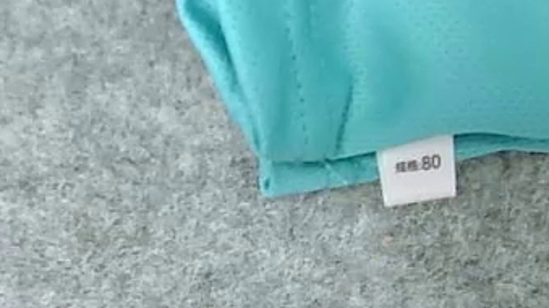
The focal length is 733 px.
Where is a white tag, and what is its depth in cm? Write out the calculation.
Location: (415, 172)
Endpoints: (378, 178), (455, 165)
Size in pixels = sqrt((455 - 378)^2 + (178 - 165)^2) = 78 px
Physical size: about 1.6 cm
Depth = focal length * physical size / size in pixels = 733 * 1.6 / 78 = 15.0 cm
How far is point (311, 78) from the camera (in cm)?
12.5
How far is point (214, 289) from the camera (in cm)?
17.0
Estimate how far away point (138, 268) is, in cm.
16.8
